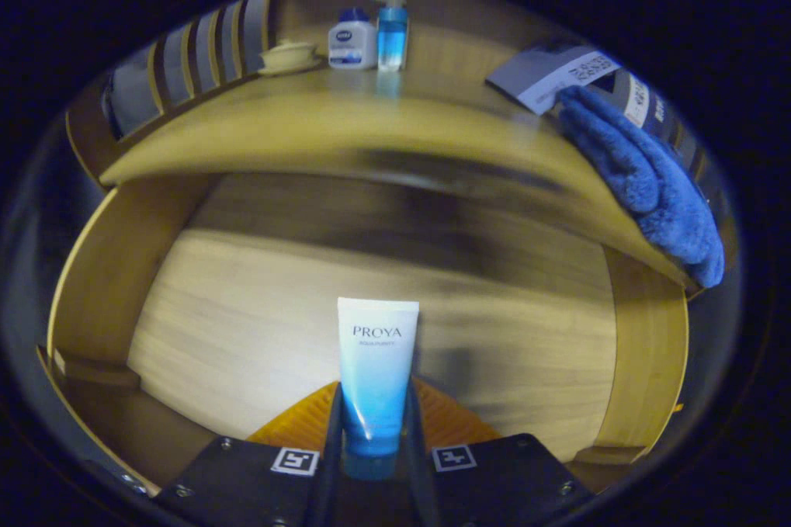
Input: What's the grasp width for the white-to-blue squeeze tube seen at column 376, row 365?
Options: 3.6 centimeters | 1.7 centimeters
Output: 3.6 centimeters
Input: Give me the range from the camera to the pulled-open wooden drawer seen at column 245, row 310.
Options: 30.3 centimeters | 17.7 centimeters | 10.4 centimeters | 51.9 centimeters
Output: 17.7 centimeters
